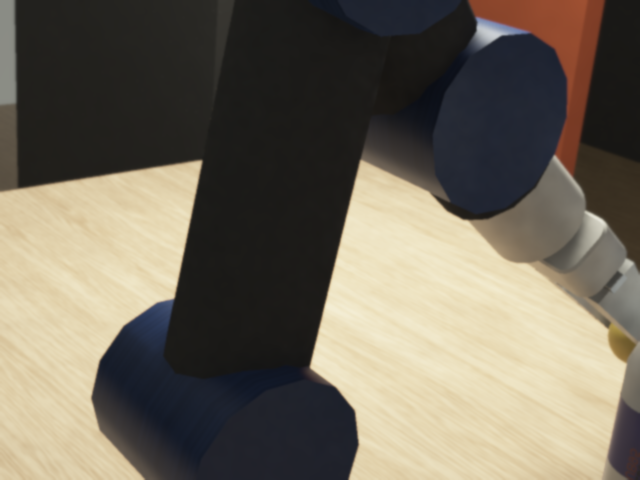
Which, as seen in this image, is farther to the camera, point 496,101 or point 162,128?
point 162,128

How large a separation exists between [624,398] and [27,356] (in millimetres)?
505

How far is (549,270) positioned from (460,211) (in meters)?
0.083

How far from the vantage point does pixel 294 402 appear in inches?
21.68

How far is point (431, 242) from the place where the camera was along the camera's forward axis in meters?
1.277

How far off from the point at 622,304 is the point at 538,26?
1639 mm

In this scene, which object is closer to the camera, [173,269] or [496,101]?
[496,101]

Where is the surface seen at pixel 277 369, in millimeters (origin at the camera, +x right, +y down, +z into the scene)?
(-22, 66, 557)

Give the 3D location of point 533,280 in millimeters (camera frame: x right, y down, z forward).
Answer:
(234, 44, 1197)

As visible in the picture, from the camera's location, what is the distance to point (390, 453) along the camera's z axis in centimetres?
84.9

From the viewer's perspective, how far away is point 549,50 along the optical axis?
0.608m

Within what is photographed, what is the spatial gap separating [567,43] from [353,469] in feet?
5.206

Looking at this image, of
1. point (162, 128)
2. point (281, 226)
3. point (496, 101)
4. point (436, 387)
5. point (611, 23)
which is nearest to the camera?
point (281, 226)

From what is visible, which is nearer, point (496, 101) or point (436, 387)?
point (496, 101)

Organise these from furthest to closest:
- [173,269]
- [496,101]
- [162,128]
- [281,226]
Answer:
[162,128]
[173,269]
[496,101]
[281,226]

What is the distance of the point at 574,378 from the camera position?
0.991 meters

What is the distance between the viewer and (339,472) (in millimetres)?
590

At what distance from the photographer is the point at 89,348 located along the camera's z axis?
965mm

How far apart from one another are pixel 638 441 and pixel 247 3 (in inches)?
15.45

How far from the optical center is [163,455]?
553 mm

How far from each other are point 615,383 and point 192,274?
0.557 metres

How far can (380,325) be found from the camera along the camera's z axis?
3.474 ft

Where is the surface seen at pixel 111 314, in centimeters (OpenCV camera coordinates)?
(-19.7, 7.0, 103.2)
